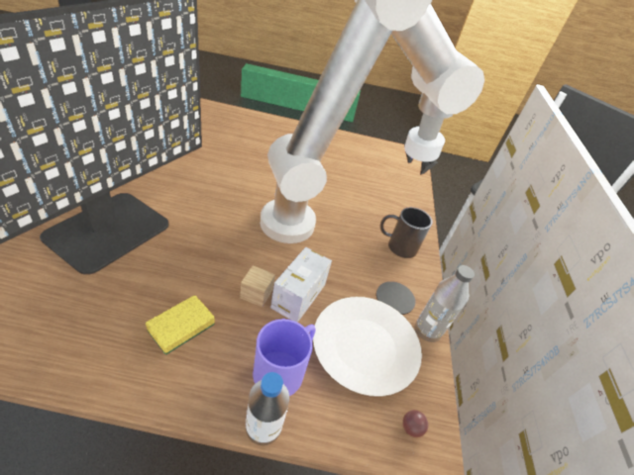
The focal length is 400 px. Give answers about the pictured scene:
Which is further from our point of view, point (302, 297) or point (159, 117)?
point (159, 117)

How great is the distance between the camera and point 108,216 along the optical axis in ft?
2.881

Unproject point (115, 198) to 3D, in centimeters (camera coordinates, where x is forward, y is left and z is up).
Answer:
(95.6, 48.3, 9.4)

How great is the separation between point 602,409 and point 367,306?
17.71 inches

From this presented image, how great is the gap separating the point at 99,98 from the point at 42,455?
1.058 metres

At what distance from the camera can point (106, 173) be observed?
0.805m

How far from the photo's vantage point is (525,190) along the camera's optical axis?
3.747 ft

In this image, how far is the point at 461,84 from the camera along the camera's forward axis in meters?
0.792

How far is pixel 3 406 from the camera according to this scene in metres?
1.222

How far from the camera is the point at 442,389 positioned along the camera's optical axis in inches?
29.64

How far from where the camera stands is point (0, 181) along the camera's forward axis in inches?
25.29

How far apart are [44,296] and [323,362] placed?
53.9cm

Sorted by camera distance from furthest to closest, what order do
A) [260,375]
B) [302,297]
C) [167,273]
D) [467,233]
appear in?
[467,233]
[167,273]
[302,297]
[260,375]

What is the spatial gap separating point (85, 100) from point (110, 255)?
1.021 feet

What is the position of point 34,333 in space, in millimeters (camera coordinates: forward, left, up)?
(697, 494, -169)

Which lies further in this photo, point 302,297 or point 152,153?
point 152,153

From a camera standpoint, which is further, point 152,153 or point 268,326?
point 152,153

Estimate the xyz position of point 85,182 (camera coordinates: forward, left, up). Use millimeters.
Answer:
(775, 449, 107)

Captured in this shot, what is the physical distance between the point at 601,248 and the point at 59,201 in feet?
3.451

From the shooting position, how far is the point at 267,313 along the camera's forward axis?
80.9 centimetres

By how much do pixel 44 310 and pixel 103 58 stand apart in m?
0.462

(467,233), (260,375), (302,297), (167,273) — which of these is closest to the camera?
(260,375)

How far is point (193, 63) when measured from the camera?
0.850 m
